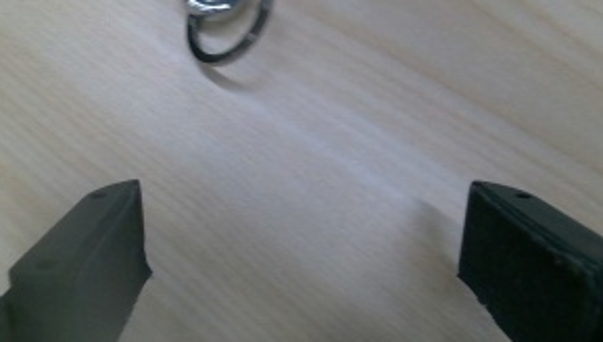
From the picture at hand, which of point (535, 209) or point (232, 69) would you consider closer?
point (535, 209)

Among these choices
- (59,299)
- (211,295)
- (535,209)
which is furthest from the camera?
(211,295)

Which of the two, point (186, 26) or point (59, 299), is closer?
point (59, 299)

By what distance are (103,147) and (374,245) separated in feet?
0.258

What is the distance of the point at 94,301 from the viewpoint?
6.7 centimetres

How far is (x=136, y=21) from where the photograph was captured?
0.426 feet

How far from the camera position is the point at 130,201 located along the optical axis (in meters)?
0.084

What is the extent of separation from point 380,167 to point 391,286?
0.102ft

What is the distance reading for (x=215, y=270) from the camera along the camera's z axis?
0.117 metres

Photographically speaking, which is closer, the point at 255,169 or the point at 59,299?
the point at 59,299

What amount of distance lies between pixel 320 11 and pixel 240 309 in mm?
86

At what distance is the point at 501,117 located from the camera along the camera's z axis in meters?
0.128

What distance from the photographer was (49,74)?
12.6 cm

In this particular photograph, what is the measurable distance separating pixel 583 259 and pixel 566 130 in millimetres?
71

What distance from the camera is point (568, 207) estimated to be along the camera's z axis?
12.4cm

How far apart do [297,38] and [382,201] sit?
0.052m

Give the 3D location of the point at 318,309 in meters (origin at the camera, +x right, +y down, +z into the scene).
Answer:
(0.004, 0.036, 0.116)

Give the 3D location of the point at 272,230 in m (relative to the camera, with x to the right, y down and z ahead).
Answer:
(-0.008, 0.016, 0.120)

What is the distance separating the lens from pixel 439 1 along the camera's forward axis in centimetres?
13.4

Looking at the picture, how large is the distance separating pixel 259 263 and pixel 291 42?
2.47 inches

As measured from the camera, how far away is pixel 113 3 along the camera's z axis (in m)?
0.131

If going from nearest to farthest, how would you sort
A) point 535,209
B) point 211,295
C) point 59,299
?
point 59,299
point 535,209
point 211,295

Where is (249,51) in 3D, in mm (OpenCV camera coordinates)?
(-15, -34, 130)
